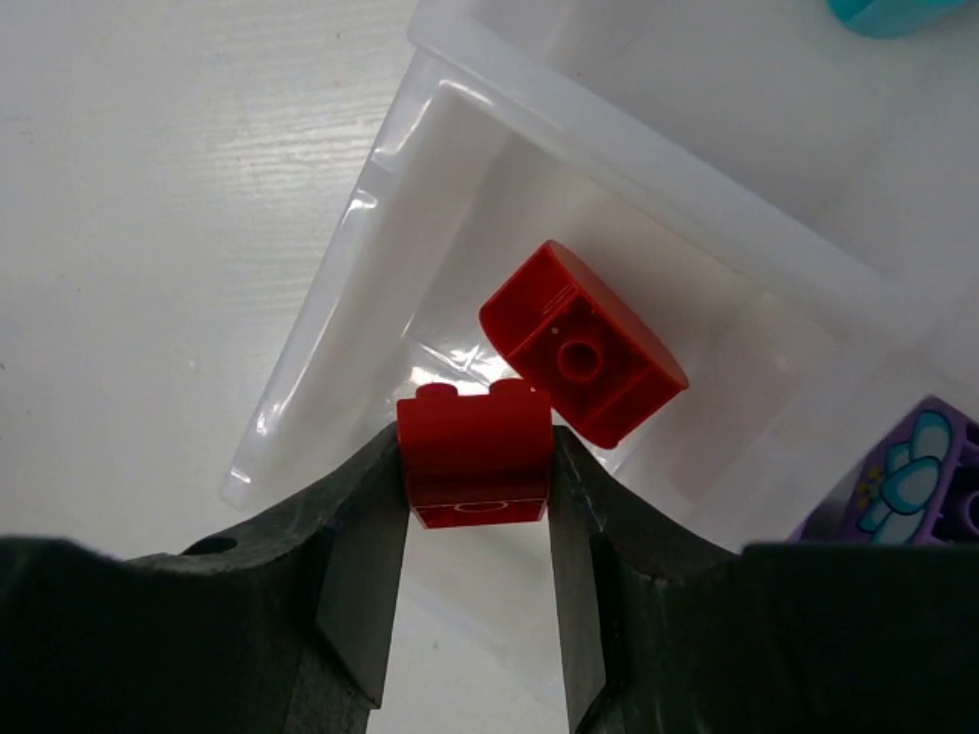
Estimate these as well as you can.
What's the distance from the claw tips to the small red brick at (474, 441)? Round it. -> Looks like 2 centimeters.
